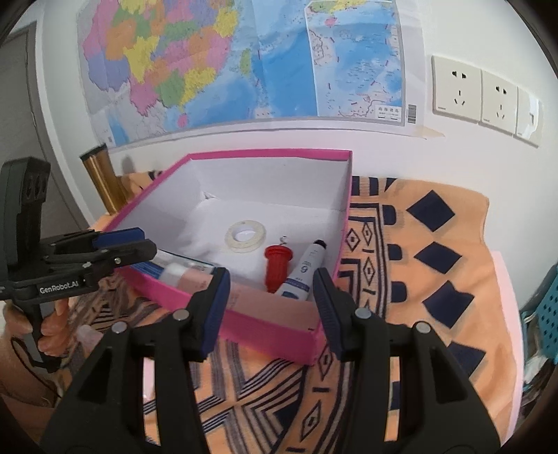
Q: Depth reading at pixel x=422, y=74? Use a full sentence.
A: Relative to the camera, pixel x=422, y=74 sits at a depth of 0.182 metres.
Q: Which is at a greater distance from the camera, pixel x=216, y=317 or pixel x=411, y=175? Use a full sentence.
A: Of pixel x=216, y=317 and pixel x=411, y=175, the more remote from the camera is pixel x=411, y=175.
Q: Which has the larger distance to the camera, pixel x=384, y=311 or pixel x=243, y=271? Use a full sentence.
A: Comparing how far pixel x=384, y=311 and pixel x=243, y=271 are from the camera, the farther is pixel x=243, y=271.
Q: Looking at this photo, what's the depth of pixel x=240, y=203? Use a full sentence.
A: The estimated depth of pixel x=240, y=203 from the camera is 0.395 metres.
Q: Tell me the distance from the camera to pixel x=161, y=277. Tell me briefly.
A: Pixel x=161, y=277 sits 0.198 metres from the camera.
